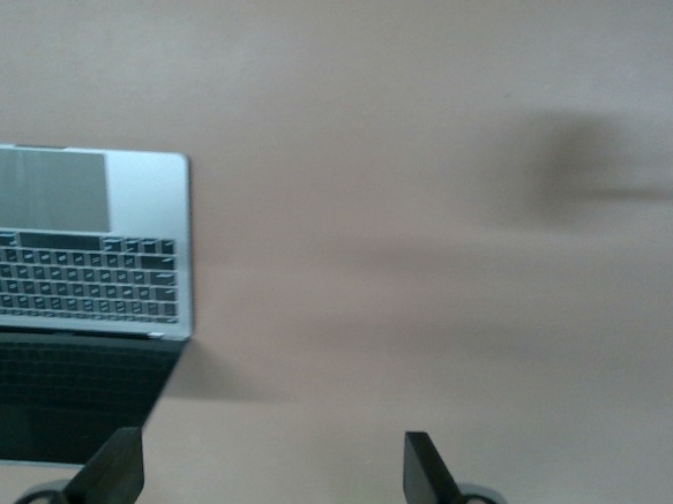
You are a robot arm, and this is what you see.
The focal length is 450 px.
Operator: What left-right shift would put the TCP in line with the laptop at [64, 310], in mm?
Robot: 267 mm to the left
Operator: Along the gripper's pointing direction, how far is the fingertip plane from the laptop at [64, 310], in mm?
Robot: 355 mm
